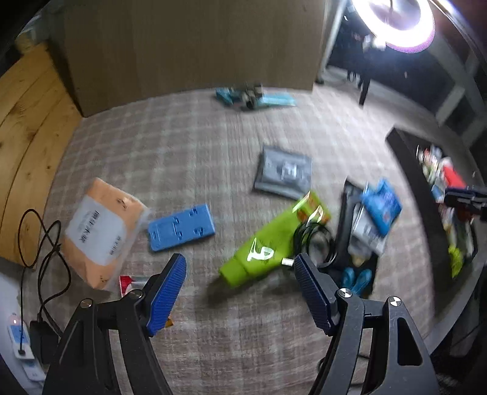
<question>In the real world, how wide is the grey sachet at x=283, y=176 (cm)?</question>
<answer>Around 7.1cm across.</answer>
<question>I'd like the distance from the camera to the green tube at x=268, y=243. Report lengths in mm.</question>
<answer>About 180mm.</answer>
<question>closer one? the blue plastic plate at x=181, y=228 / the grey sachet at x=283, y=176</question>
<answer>It looks like the blue plastic plate is nearer.</answer>
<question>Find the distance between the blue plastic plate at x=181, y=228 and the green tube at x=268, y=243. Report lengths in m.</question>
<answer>That's roughly 0.088m.</answer>
